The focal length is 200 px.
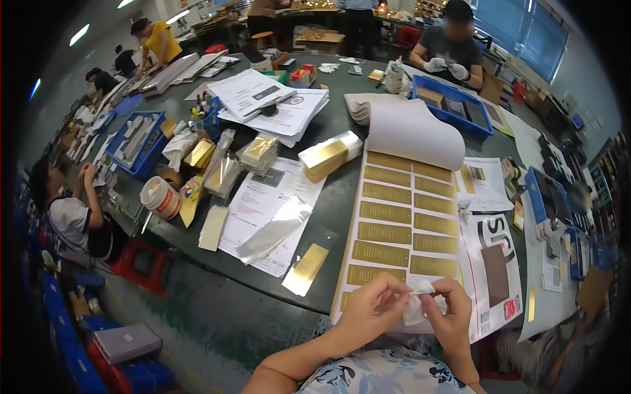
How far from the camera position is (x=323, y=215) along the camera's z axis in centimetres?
46.5

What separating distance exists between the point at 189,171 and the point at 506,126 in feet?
4.484

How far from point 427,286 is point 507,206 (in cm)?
51.9

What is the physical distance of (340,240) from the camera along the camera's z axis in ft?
1.445

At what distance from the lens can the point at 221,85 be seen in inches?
23.24

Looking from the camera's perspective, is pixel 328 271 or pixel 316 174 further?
pixel 316 174

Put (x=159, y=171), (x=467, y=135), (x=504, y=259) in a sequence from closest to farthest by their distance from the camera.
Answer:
1. (x=504, y=259)
2. (x=159, y=171)
3. (x=467, y=135)

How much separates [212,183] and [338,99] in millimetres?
521

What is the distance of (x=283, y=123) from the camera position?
0.524m

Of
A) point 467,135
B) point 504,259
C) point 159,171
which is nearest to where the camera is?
point 504,259

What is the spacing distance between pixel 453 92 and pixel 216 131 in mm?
991

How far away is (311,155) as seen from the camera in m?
0.476

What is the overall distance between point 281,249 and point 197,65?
132.4 centimetres

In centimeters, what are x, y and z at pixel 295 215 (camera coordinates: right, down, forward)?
(-6.6, 3.1, 46.7)

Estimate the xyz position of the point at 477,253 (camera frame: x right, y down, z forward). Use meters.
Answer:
(0.398, 0.134, 0.400)

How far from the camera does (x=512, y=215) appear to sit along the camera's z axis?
43.9cm

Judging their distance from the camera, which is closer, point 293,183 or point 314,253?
point 314,253

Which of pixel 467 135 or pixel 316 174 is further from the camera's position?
pixel 467 135

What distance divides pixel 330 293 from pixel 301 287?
6.1 cm

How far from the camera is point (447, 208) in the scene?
407 mm

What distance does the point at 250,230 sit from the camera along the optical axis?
17.77 inches

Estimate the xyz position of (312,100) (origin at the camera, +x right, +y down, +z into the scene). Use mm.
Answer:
(-36, -307, 556)

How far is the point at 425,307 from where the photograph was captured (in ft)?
0.717
